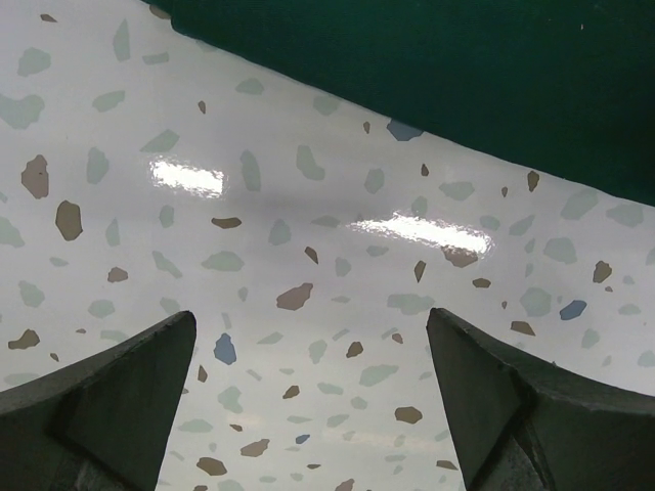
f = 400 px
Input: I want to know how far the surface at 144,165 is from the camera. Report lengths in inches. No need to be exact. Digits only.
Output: 7
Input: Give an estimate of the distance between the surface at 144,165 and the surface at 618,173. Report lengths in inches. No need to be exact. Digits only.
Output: 9
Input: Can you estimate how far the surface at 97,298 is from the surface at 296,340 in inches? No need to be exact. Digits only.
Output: 4
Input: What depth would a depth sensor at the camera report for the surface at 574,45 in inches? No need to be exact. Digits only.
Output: 7
